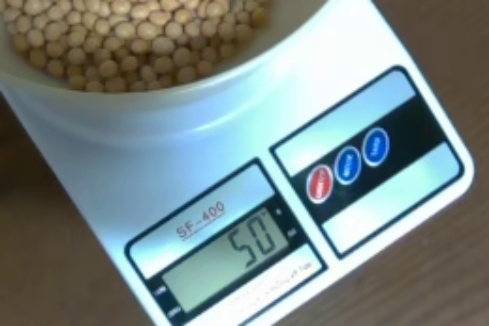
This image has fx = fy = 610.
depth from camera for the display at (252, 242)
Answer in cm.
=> 25.4 centimeters.
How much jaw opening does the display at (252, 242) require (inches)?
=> 0.8 inches.
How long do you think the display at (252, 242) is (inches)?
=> 2.0 inches.
